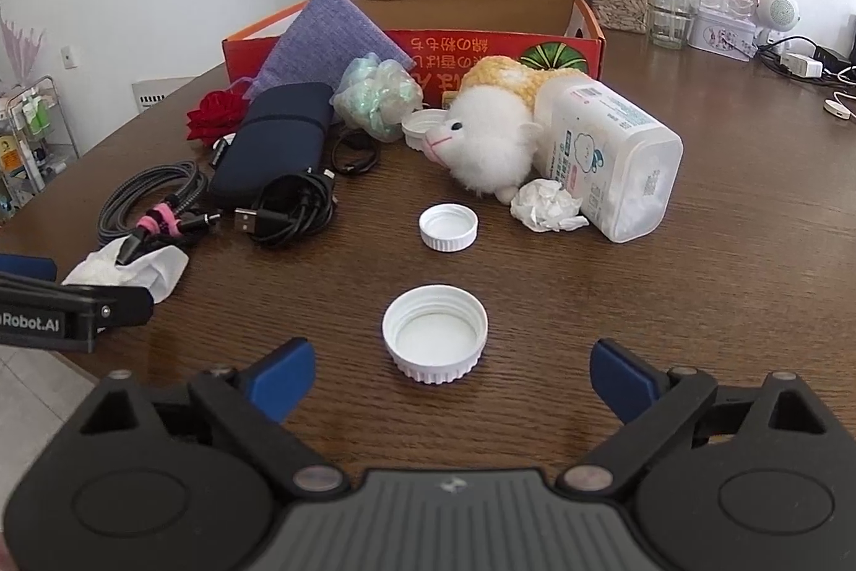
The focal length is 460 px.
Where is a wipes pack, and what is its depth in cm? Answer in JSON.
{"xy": [609, 158], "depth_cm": 21.3}
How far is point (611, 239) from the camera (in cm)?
23.7
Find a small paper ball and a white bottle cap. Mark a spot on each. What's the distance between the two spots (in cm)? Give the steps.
Small paper ball: pixel (544, 207), depth: about 24.0 cm
White bottle cap: pixel (434, 332), depth: about 18.3 cm
Difference across the image: about 7.8 cm
Depth difference = 24.0 - 18.3 = 5.7 cm
Distance = sqrt(difference across the image^2 + depth difference^2) = sqrt(7.8^2 + 5.7^2) = 9.7 cm
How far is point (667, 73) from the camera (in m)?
0.487
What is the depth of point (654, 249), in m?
0.235
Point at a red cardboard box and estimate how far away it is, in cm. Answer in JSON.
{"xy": [516, 47], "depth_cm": 32.5}
